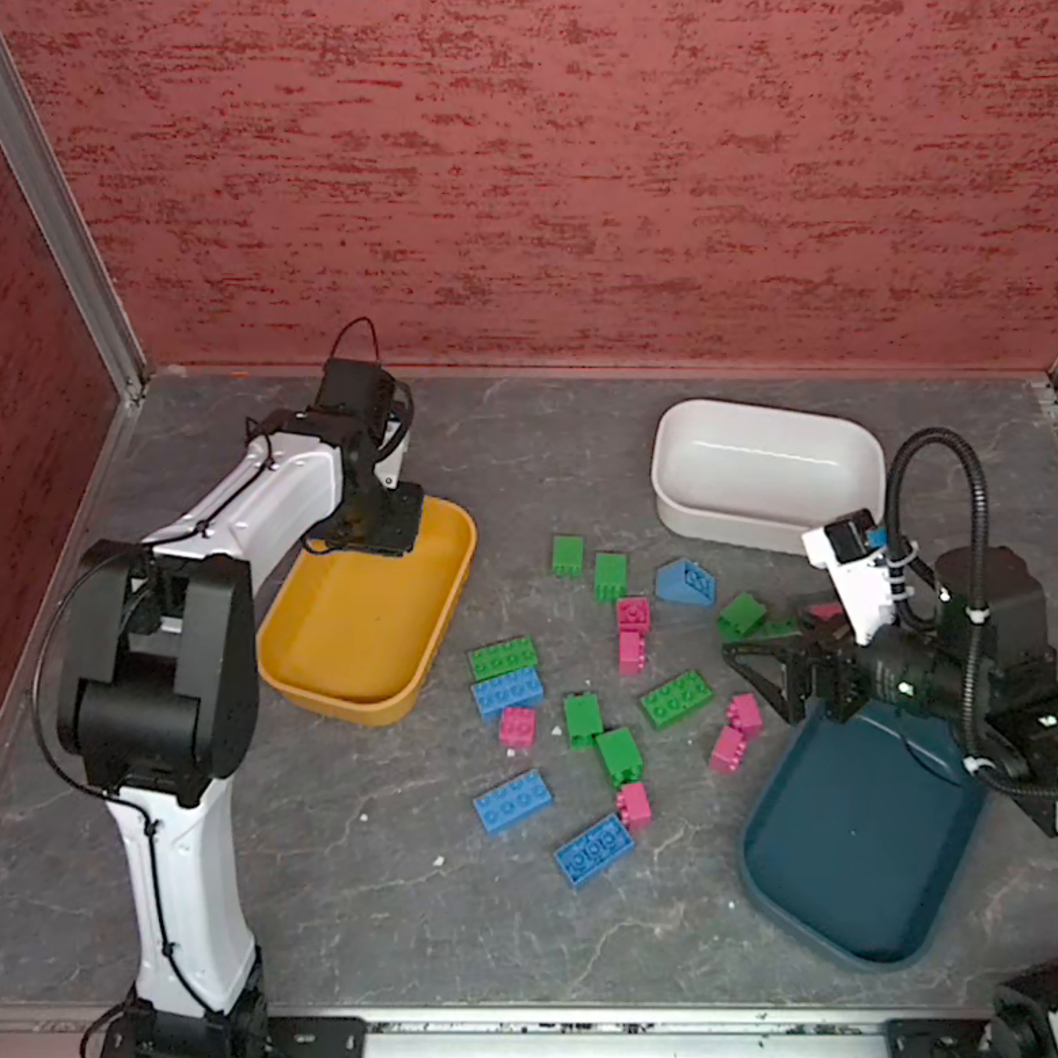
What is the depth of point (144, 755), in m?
0.544
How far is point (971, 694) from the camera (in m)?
0.627
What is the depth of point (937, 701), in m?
0.682
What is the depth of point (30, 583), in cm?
106.7
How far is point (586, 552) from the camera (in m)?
1.068
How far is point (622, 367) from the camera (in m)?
1.286
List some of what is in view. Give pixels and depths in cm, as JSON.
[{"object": "pink brick", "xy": [633, 636], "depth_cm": 97.6}, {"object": "green brick", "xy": [581, 715], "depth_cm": 91.8}, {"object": "green long brick", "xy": [683, 691], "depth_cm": 94.6}, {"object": "green brick", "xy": [622, 765], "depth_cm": 88.8}]
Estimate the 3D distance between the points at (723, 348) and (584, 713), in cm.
54.7
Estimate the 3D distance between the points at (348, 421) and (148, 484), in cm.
50.7
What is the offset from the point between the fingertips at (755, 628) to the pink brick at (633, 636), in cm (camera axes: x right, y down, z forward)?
-8.8, 3.5, 16.7
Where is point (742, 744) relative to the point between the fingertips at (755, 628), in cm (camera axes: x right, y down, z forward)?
0.7, 12.3, 9.6
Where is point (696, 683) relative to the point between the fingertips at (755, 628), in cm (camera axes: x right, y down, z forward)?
-2.9, 7.8, 14.5
